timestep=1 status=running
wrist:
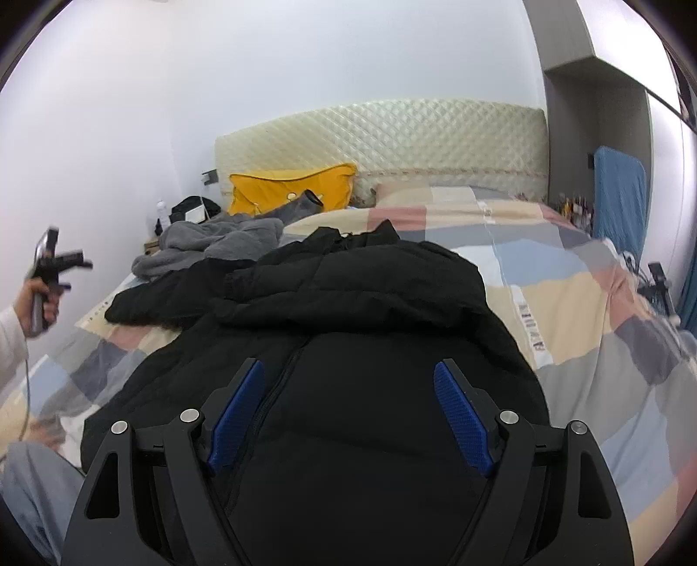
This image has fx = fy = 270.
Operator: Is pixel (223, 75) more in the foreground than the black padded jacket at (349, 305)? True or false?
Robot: False
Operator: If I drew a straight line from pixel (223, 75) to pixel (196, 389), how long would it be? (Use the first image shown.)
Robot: ~161.2cm
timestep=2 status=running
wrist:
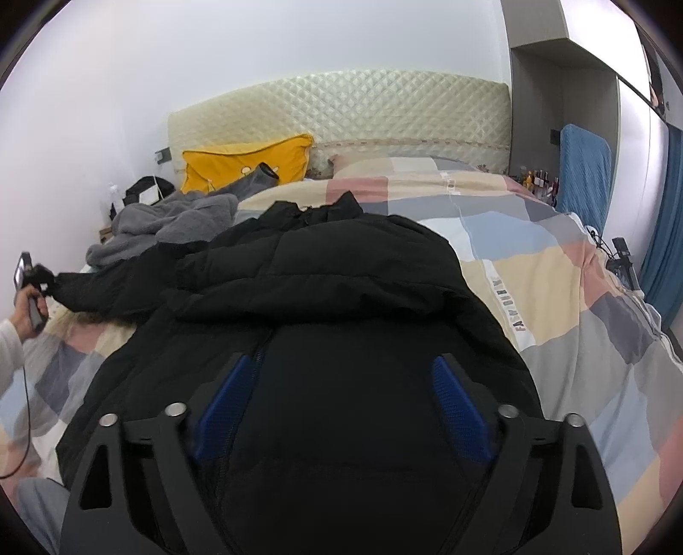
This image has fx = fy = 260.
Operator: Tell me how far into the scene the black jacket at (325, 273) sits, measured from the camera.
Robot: ~29.3cm
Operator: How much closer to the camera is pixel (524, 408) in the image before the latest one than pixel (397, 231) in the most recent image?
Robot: 14.1cm
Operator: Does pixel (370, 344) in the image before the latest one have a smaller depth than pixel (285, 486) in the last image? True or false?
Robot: False
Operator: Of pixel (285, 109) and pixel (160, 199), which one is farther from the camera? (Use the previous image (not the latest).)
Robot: Pixel (160, 199)
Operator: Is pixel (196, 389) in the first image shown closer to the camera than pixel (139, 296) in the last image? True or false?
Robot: True
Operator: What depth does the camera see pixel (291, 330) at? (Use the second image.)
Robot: ~26.9cm
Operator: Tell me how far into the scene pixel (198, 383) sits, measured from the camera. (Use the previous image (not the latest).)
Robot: ~25.9cm
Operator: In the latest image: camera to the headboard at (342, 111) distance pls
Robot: ~93.2cm
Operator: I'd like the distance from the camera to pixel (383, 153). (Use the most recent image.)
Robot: ~100.7cm
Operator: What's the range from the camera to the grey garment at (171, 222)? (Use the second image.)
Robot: ~53.2cm
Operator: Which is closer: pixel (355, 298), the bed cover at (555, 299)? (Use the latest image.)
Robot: Pixel (355, 298)
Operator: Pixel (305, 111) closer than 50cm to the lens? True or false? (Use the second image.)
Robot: False
